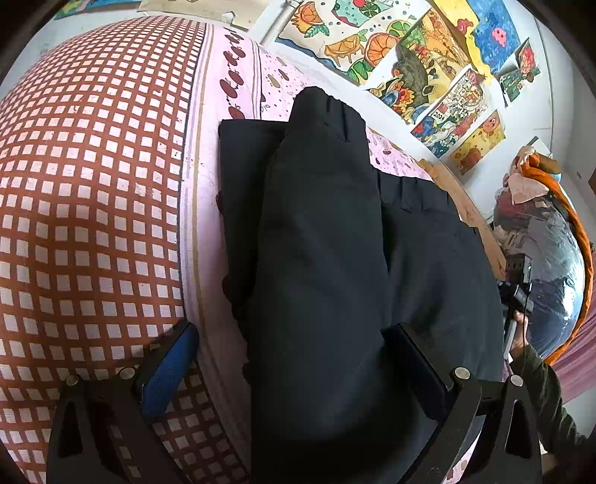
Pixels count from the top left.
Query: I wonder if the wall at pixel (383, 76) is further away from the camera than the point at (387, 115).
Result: No.
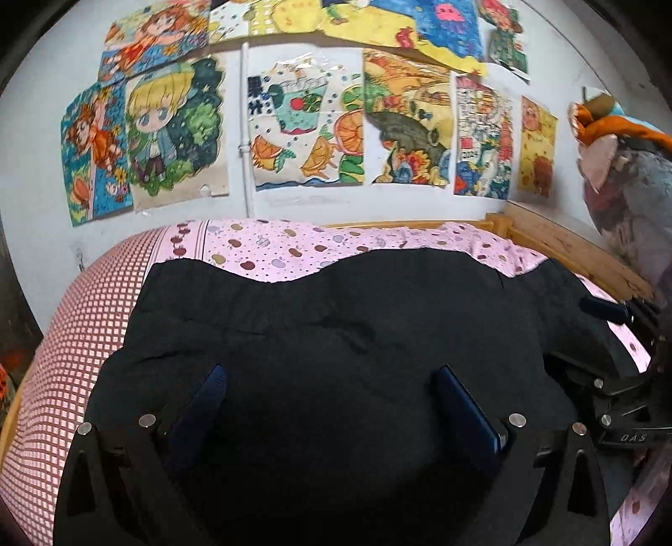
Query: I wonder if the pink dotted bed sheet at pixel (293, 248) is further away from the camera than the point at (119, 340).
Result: Yes.
